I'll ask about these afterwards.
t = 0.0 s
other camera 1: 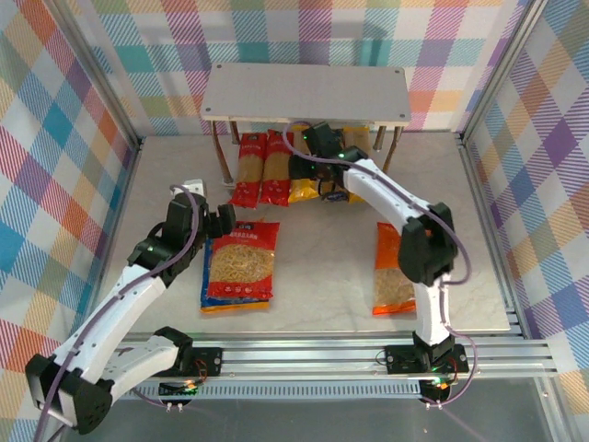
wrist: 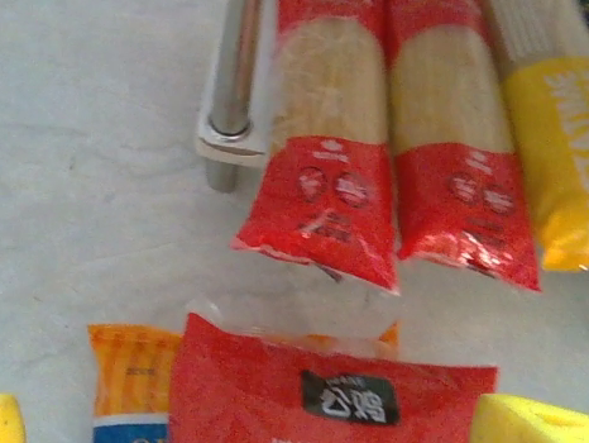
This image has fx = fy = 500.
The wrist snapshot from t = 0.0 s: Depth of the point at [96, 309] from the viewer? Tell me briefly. It's about 12.1 inches away.
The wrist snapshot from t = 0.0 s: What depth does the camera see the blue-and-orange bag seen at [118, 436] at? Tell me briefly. Depth: 9.4 inches.
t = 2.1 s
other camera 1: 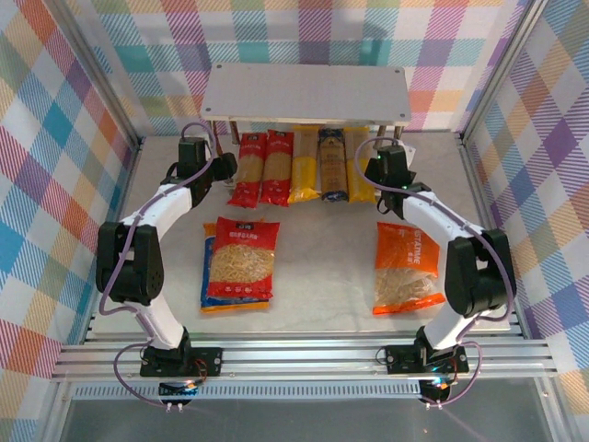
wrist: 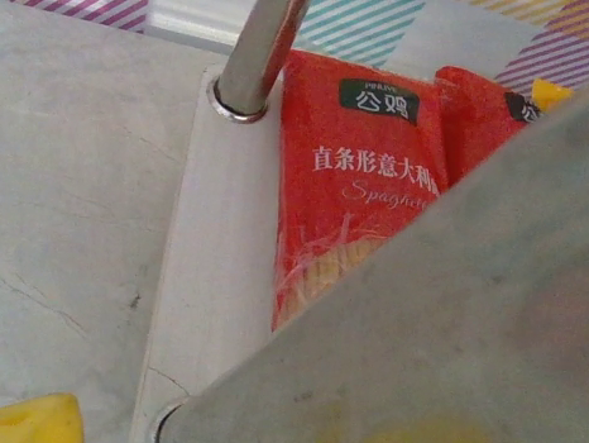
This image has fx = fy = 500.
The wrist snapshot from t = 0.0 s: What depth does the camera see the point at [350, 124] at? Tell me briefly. The depth is 11.7 inches.
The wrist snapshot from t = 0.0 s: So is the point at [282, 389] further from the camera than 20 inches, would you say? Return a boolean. false
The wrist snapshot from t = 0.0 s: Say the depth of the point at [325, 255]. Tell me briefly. Roughly 10.1 inches from the viewpoint.
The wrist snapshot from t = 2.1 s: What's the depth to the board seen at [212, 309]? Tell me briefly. Roughly 7.4 inches from the viewpoint.
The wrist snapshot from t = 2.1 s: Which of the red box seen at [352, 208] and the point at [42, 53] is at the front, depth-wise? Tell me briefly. Going with the red box seen at [352, 208].
